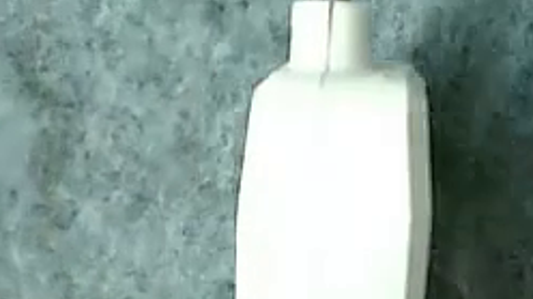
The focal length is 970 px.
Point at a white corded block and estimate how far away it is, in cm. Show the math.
Pixel: (332, 252)
Opposite edges: (238, 243), (429, 249)
Span in the image = √((429 − 238)² + (249 − 243)²) = 191 px
Real span ≈ 2.3 cm
Distance = focal length × real span ÷ span in the image = 970 × 2.3 ÷ 191 = 11.7 cm
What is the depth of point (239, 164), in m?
0.142
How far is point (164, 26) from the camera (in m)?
0.138
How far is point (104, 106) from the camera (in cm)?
14.2
